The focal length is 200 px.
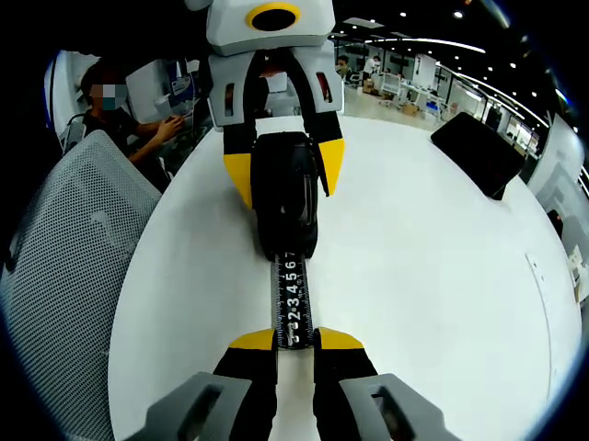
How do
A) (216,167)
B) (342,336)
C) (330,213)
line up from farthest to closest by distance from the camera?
(216,167) > (330,213) > (342,336)

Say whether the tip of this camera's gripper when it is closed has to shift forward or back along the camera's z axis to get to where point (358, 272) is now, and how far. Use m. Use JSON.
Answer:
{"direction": "forward", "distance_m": 0.034}

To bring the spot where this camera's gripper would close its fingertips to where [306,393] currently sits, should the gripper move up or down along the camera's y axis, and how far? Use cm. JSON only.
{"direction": "down", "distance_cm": 4.3}

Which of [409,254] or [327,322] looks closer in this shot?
[327,322]

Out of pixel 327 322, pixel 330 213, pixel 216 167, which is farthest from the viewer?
pixel 216 167

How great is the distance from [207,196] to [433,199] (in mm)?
305

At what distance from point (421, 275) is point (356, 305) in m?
0.072

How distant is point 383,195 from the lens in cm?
22.3

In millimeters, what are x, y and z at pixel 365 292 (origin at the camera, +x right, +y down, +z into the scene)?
(56, 49, 147)

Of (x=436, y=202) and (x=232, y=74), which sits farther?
(x=436, y=202)

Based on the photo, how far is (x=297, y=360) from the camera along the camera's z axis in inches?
4.44

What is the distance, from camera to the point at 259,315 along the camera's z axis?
13.8cm

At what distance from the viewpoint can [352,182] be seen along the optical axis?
24.1 centimetres

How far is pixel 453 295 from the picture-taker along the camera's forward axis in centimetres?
13.4

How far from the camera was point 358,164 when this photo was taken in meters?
0.270

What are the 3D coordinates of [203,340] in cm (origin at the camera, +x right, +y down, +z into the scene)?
(-7.3, 8.4, 12.2)

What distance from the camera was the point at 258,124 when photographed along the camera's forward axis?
0.411m

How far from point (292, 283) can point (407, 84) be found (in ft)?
15.922

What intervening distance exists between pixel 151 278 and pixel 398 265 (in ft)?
0.795

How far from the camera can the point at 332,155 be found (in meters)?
0.141

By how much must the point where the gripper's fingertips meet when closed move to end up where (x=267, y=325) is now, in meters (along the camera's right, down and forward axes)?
(-0.027, 0.008, 0.007)

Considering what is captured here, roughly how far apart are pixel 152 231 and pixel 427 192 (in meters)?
0.372

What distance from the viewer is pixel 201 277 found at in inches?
6.23

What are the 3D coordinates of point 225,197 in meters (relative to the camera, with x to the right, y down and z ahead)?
(-0.090, -0.045, 0.229)

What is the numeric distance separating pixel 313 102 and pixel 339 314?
0.162 m

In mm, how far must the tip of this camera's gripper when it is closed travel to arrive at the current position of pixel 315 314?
15
